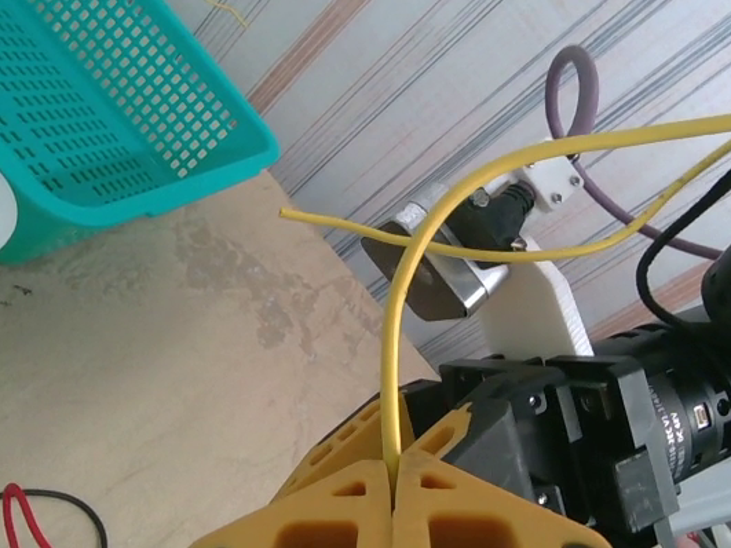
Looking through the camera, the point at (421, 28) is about 635 mm away.
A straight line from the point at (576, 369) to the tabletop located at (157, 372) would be 324 mm long.
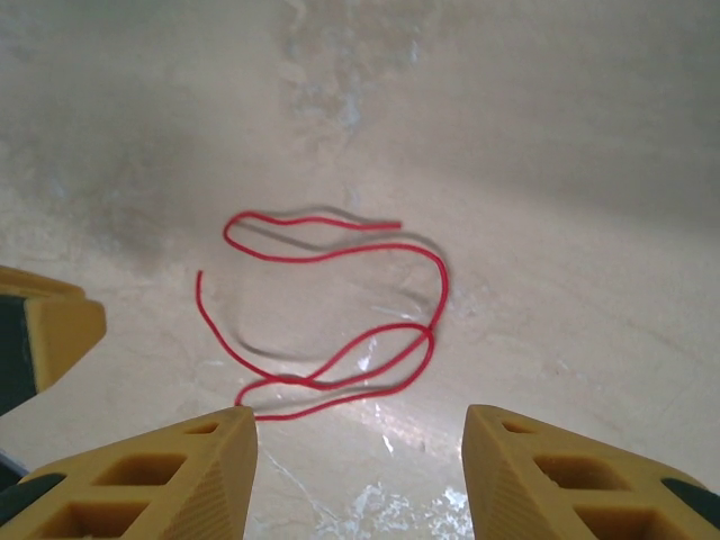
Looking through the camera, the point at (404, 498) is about 232 mm away.
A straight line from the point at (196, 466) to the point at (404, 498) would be 195 mm long.
